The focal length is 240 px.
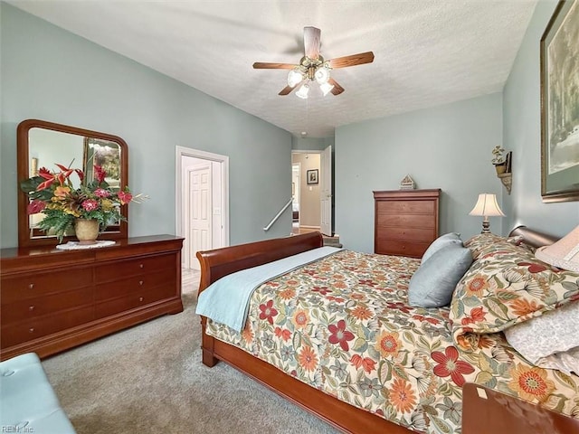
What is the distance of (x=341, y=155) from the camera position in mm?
4742

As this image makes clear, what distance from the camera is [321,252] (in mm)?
2463

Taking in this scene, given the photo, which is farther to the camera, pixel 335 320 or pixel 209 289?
pixel 209 289

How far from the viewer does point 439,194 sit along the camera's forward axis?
3.49 m

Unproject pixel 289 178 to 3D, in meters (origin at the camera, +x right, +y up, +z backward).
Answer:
(-0.01, 0.83, -5.20)

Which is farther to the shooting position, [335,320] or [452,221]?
[452,221]

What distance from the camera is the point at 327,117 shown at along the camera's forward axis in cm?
435

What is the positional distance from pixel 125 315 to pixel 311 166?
6.67 meters

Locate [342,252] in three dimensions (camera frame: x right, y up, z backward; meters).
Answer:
(0.57, -0.38, -2.58)

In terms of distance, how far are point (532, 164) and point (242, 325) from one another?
262 centimetres

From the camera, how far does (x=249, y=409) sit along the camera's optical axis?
140 centimetres

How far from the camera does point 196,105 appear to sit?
11.0 feet

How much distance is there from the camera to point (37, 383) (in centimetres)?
95

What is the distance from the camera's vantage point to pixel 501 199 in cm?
339

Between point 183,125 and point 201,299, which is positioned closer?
point 201,299

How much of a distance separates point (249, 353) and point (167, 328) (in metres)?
1.23

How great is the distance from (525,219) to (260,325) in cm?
255

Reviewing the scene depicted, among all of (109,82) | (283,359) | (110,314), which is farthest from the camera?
(109,82)

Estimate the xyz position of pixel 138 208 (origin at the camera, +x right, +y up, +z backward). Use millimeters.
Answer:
(-1759, 100, -2814)

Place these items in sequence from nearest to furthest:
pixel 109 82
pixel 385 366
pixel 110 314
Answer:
pixel 385 366, pixel 110 314, pixel 109 82

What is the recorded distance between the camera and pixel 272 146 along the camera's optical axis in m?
4.76

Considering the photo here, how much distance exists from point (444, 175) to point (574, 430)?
3.82 metres

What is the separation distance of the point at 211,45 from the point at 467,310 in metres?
2.93
